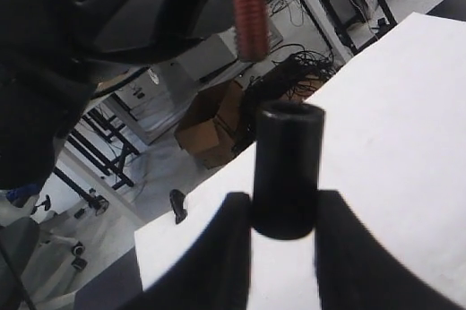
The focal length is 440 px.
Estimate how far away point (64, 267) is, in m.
2.355
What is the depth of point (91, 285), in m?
0.678
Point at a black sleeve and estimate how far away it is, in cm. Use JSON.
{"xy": [288, 165], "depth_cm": 10.8}
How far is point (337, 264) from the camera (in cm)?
8.8
